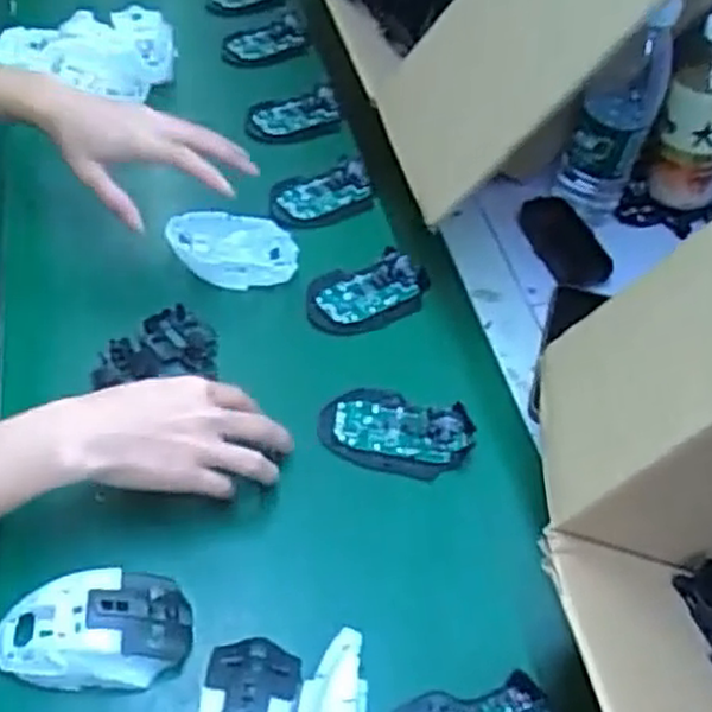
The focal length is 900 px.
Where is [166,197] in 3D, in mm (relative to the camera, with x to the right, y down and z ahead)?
(-165, -138, 780)

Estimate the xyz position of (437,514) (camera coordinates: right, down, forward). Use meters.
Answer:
(0.058, 0.114, 0.649)

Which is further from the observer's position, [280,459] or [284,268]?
[284,268]

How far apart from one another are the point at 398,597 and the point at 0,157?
1.710 feet

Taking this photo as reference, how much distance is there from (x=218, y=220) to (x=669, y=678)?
510 millimetres

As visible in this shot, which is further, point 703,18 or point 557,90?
point 703,18

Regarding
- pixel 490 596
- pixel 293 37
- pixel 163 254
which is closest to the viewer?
pixel 490 596

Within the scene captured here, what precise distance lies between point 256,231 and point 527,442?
1.013 ft

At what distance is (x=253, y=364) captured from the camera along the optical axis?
0.721m

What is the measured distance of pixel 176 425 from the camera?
1.910 ft

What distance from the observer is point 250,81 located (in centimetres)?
103.9

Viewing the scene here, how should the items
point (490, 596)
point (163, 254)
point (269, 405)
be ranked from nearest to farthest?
point (490, 596) → point (269, 405) → point (163, 254)

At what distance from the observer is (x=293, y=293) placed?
0.784 metres

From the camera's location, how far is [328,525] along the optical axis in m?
0.640

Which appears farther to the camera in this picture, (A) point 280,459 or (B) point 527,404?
(B) point 527,404

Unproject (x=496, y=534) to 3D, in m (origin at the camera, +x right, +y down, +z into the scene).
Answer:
(0.098, 0.125, 0.630)

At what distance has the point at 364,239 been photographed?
827 mm

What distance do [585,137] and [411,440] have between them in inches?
13.72

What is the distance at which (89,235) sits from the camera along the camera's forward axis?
0.803 meters

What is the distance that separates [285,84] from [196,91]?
0.103 m

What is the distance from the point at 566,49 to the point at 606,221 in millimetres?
289

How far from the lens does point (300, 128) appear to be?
0.955 meters

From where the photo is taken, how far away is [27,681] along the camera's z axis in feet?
1.720
